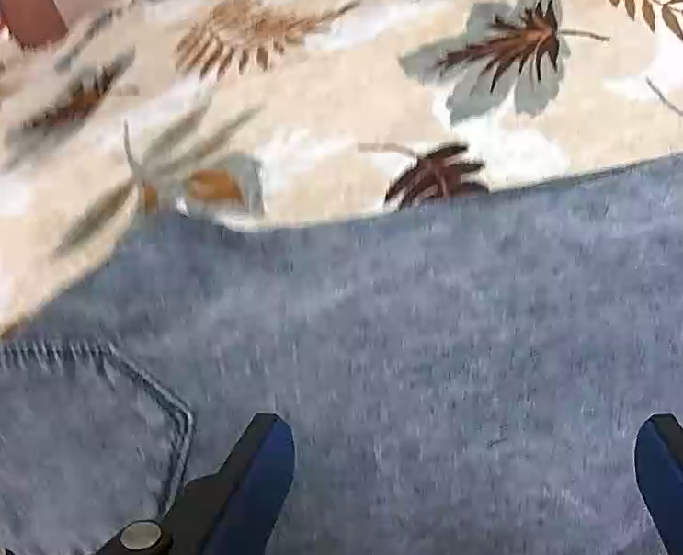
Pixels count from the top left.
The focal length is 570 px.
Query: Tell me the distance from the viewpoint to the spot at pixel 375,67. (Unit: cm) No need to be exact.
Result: The depth is 38 centimetres.
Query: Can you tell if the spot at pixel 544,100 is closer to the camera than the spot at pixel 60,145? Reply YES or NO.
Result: YES
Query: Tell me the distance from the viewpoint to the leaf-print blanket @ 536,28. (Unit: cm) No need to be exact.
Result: The depth is 37 centimetres.
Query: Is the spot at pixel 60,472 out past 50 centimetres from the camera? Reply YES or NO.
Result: NO
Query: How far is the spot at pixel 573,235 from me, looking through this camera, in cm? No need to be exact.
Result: Looks like 24 centimetres.
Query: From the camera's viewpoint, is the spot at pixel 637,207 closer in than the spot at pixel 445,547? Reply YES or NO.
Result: NO
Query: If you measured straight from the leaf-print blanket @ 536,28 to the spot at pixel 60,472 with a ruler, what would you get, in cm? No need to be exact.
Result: That's roughly 41 centimetres.
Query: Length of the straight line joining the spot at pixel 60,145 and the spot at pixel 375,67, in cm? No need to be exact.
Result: About 27 centimetres.
